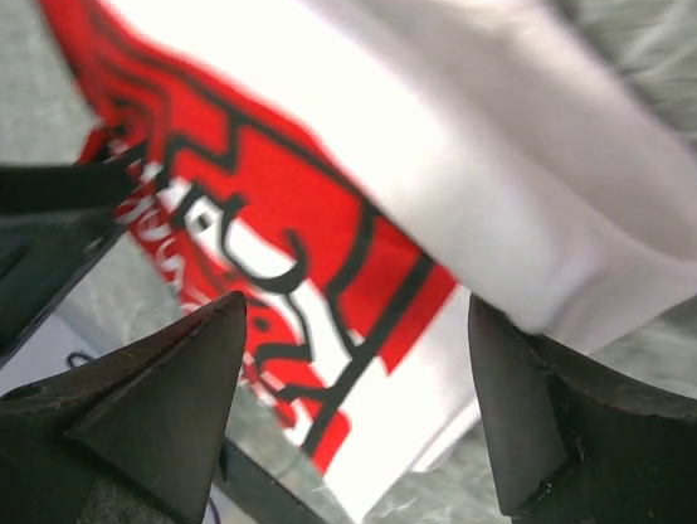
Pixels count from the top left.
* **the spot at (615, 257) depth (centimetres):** 11.5
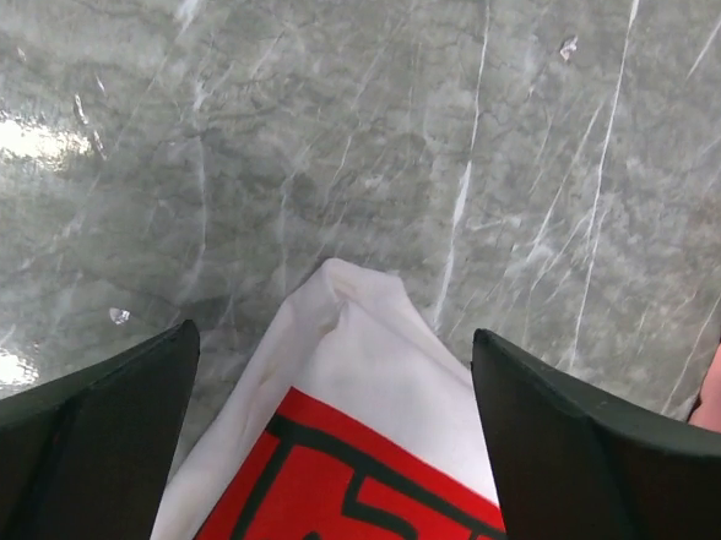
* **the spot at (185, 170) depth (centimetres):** 18.2
